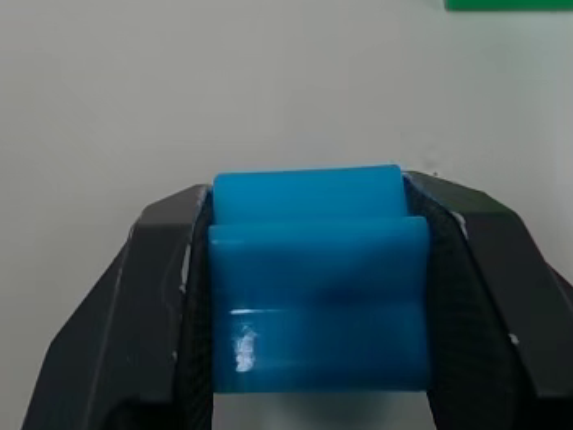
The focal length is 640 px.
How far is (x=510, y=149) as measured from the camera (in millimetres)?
121

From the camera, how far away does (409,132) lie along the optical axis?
0.406ft

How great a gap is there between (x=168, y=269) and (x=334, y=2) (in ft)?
0.31

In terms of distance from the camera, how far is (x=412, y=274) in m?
0.08

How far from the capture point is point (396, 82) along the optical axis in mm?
131

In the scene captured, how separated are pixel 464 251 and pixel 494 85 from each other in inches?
2.72

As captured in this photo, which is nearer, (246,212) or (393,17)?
(246,212)

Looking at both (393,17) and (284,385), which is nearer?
(284,385)

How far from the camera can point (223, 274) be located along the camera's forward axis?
0.08 metres

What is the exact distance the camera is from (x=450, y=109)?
126mm

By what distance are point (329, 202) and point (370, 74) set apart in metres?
0.06

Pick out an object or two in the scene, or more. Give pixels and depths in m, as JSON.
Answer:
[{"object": "blue block", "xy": [321, 280], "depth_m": 0.081}]

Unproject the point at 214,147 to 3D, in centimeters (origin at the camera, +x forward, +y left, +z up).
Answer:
(12.5, 1.4, 1.3)

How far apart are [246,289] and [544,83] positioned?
8.1 cm

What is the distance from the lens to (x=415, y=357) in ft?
0.27

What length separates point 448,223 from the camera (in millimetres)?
75

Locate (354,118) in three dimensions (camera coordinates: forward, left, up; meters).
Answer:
(0.127, -0.013, 0.019)
